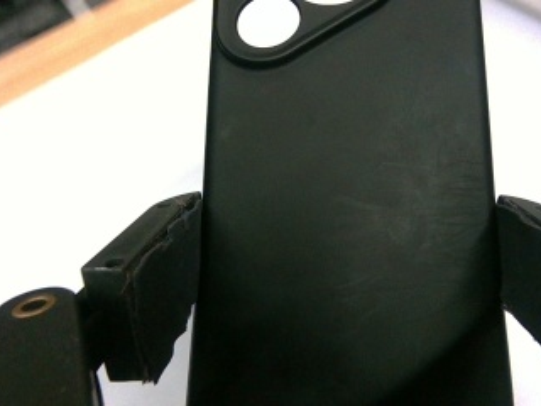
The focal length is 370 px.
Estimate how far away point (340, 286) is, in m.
0.08
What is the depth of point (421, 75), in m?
0.09
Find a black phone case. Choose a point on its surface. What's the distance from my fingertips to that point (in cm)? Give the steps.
Where the fingertips would meet: at (344, 227), depth ≈ 11.4 cm
Black phone case: at (349, 308), depth ≈ 7.9 cm
Forward = object depth − fingertip depth = 7.9 − 11.4 = -3.5 cm
Right of the fingertips ≈ -0.2 cm
Down from the fingertips ≈ 1.5 cm
Total distance = √(forward² + right² + down²) = √((-3.5)² + (-0.2)² + 1.5²) = 3.8 cm
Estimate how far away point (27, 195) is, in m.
0.23
